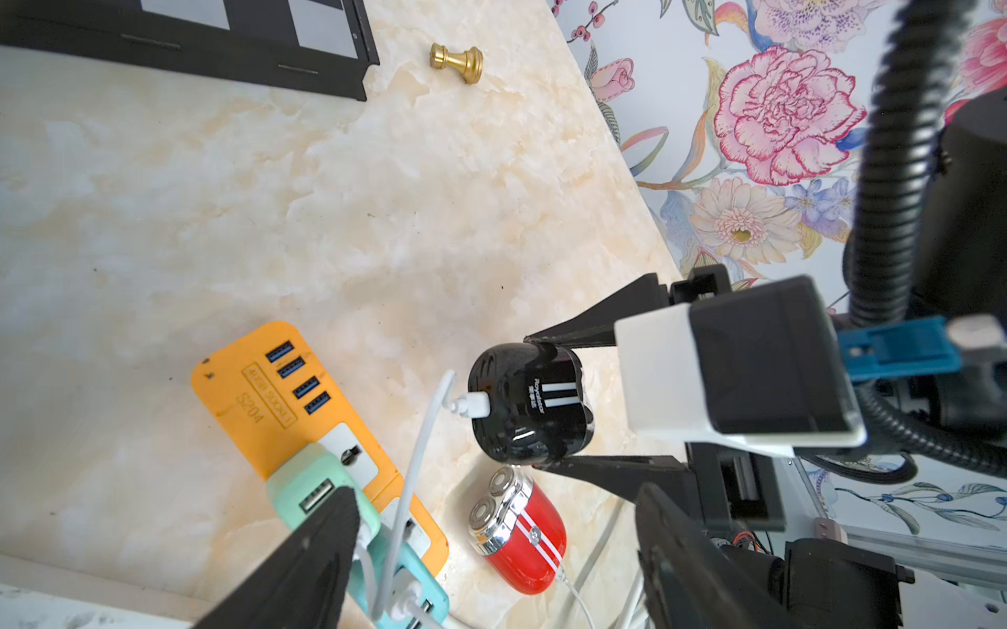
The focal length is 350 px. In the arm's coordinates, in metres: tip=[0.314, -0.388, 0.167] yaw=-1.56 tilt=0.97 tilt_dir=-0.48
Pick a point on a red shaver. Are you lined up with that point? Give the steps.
Red shaver: pixel (518, 538)
Spot straight below the gripper: (369, 476)
Gap right in the image ≈ 0.097 m
Gap up in the image ≈ -0.038 m
Image right, in the arm's axes = (cos(yaw), sin(yaw)) = (cos(-1.56), sin(-1.56)) = (0.011, -1.000)
Image up, in the arm's axes = (-sin(yaw), cos(yaw)) = (1.000, 0.011)
Move = gap right · image right + gap up · image up = 0.097 · (0.011, -1.000) + (-0.038) · (1.000, 0.011) = (-0.037, -0.097) m
Goal = tip + move = (0.314, -0.388) + (-0.037, -0.097) = (0.277, -0.485) m
Distance to move = √((-0.037)² + (-0.097)²) = 0.104 m
Lined up (within 0.02 m)? 0.104 ≥ 0.02, so no
